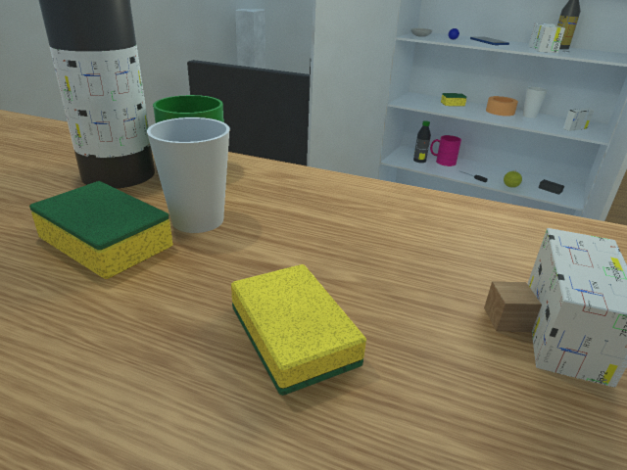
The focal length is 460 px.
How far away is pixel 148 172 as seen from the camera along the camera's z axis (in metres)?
0.572

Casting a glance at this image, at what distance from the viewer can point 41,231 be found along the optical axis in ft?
1.432

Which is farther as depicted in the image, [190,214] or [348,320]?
[190,214]

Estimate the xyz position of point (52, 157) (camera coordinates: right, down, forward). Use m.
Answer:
(-0.356, -0.106, 0.624)

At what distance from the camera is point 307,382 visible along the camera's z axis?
30.3 centimetres

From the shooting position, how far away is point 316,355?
296mm

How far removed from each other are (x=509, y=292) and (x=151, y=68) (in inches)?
103.95

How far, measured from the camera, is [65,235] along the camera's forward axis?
407mm

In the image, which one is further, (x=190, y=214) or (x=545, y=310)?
(x=190, y=214)

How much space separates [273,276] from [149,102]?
2.594 meters

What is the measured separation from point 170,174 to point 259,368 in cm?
21.1

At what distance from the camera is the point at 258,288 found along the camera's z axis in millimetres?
352

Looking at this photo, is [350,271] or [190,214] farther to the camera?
[190,214]

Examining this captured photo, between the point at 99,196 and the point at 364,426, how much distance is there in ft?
1.098

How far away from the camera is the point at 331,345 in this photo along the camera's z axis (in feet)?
0.995

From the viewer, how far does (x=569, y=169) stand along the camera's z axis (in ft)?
6.074

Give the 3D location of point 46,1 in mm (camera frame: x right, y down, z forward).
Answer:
(-263, -230, 450)
